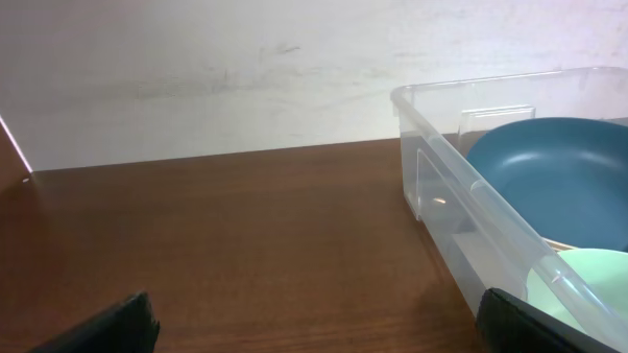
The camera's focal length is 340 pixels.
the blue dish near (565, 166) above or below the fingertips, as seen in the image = above
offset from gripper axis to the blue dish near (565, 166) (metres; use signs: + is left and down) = (-0.282, 0.075)
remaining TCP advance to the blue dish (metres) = 0.288
